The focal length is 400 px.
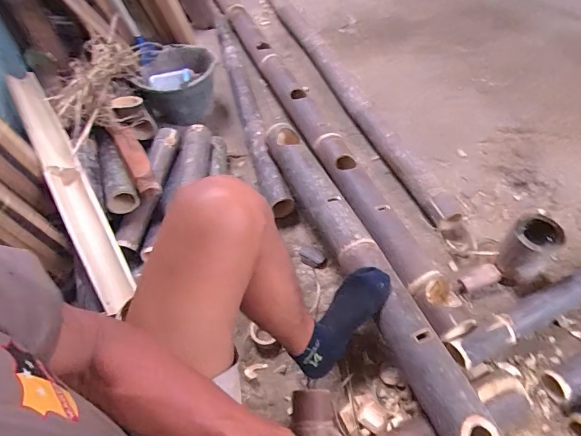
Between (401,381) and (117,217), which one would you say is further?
(117,217)

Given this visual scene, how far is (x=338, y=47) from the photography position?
1598mm

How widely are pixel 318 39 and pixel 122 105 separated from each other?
2.427 feet

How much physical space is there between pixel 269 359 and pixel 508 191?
75.2 centimetres

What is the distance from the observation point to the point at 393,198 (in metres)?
1.037

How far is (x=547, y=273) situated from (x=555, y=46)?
1.040 m

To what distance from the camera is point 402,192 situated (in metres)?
1.049

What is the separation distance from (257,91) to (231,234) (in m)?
1.047

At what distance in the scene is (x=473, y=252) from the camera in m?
0.869

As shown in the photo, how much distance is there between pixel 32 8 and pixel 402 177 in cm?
130.4

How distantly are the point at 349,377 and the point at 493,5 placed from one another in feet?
5.540

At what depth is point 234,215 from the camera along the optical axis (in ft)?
1.449

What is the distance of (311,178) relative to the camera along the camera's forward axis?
2.947 feet

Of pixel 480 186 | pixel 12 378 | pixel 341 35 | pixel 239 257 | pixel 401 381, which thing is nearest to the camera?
pixel 12 378

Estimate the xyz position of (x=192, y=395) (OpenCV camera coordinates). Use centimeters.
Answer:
(-9.0, 16.3, 37.1)

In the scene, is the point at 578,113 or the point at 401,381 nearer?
the point at 401,381

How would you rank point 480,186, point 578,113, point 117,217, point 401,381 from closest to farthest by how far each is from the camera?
point 401,381 < point 117,217 < point 480,186 < point 578,113

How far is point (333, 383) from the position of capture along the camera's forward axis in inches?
29.45

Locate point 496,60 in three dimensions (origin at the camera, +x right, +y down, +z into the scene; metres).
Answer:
(0.741, -0.566, 1.387)

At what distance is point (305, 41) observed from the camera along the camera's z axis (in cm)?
148.3

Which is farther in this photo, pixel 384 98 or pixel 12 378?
pixel 384 98

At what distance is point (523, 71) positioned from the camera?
1.341 m

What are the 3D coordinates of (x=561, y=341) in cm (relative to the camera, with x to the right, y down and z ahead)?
(53.2, 24.2, 75.9)
